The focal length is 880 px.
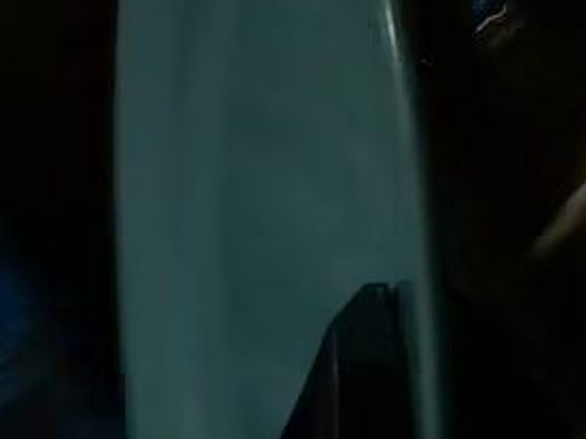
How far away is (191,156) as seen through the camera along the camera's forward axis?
19.1 cm

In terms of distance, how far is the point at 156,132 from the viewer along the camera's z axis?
0.670 ft

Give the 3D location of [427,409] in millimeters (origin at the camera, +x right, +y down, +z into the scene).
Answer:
(12, 16, 75)

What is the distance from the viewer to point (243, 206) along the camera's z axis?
0.564ft

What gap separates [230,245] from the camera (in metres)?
0.179

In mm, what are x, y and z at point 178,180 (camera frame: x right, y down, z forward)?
(-26, -10, 199)

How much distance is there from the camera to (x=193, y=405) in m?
0.199

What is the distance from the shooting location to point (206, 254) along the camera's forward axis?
0.190 m

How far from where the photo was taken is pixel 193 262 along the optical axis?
0.196 meters

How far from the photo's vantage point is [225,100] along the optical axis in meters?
0.172

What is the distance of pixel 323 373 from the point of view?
8.2 cm
